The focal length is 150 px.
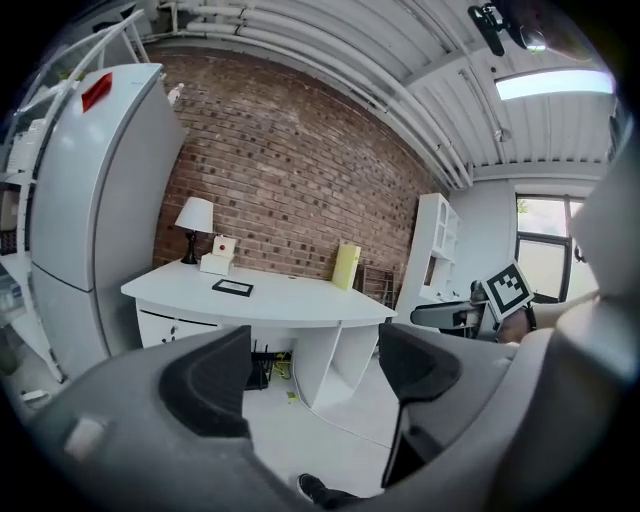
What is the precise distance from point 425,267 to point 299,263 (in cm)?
130.5

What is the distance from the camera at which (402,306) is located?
5.104 ft

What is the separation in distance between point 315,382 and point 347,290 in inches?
24.60

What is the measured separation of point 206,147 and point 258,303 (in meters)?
1.042

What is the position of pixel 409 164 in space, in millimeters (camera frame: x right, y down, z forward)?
(1092, -1110, 1521)

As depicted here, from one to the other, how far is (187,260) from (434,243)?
208.1 centimetres

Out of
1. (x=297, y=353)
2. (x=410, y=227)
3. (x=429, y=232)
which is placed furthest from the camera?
(x=410, y=227)

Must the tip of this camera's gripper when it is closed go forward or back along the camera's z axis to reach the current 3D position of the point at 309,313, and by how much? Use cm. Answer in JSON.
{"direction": "forward", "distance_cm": 46.4}

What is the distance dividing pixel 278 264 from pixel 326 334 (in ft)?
1.892

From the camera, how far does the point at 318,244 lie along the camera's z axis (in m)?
1.165

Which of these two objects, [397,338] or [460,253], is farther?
[460,253]

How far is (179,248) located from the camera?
2.478ft

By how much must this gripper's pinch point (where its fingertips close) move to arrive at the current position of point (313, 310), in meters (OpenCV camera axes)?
(-0.035, 0.178, 0.499)

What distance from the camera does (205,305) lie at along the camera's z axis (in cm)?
39.8

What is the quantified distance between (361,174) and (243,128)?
1018 mm

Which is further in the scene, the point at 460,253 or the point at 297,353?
the point at 460,253

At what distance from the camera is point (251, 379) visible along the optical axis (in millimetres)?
784

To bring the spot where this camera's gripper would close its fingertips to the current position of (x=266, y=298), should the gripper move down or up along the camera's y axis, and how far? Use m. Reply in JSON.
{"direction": "down", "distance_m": 0.128}

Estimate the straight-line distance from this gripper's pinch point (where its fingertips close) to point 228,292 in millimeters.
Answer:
564

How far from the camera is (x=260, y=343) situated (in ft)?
3.307

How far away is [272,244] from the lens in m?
1.018

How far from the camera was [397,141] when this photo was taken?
1.398m

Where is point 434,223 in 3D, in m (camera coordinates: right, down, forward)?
(1.235, -0.344, 1.384)

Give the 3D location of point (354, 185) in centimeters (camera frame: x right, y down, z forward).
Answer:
(30.1, -60.8, 122.7)

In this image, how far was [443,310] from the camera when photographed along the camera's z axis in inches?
7.12

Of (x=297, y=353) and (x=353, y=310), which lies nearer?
(x=353, y=310)

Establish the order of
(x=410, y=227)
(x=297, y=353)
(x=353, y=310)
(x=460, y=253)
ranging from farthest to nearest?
(x=460, y=253), (x=410, y=227), (x=297, y=353), (x=353, y=310)
